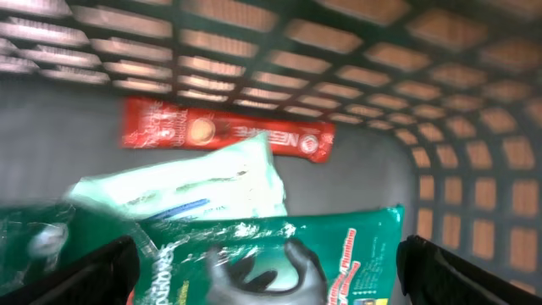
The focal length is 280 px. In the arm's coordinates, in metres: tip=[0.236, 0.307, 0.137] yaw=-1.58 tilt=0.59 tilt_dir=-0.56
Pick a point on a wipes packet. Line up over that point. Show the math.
Wipes packet: pixel (223, 185)
Spot straight below the gripper: (220, 205)
Error right in the picture ≈ 0.002 m
Error up in the picture ≈ 0.014 m
Picture right, in the arm's axes = (cos(yaw), sin(yaw)) = (cos(-1.58), sin(-1.58)) = (-0.009, -1.000)
Picture up, in the arm's axes = (-sin(yaw), cos(yaw)) = (1.000, -0.009)
Move = error right · picture right + error up · picture up = 0.002 · (-0.009, -1.000) + 0.014 · (1.000, -0.009) = (0.014, -0.002) m
New position = tip + move = (0.236, 0.307) + (0.014, -0.002) = (0.250, 0.305) m
Distance to move = √(0.014² + (-0.002)²) = 0.014 m
Lined up before the move (within 0.02 m)? 0.014 < 0.02, so yes
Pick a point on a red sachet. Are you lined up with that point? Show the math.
Red sachet: pixel (164, 125)
Spot straight below the gripper: (220, 205)
Error right in the picture ≈ -0.039 m
Error up in the picture ≈ 0.056 m
Picture right, in the arm's axes = (cos(yaw), sin(yaw)) = (cos(-1.58), sin(-1.58)) = (-0.009, -1.000)
Picture up, in the arm's axes = (-sin(yaw), cos(yaw)) = (1.000, -0.009)
Move = error right · picture right + error up · picture up = -0.039 · (-0.009, -1.000) + 0.056 · (1.000, -0.009) = (0.056, 0.038) m
New position = tip + move = (0.236, 0.307) + (0.056, 0.038) = (0.292, 0.345) m
Distance to move = √(0.056² + 0.038²) = 0.068 m
Lined up (within 0.02 m)? 0.068 ≥ 0.02, so no
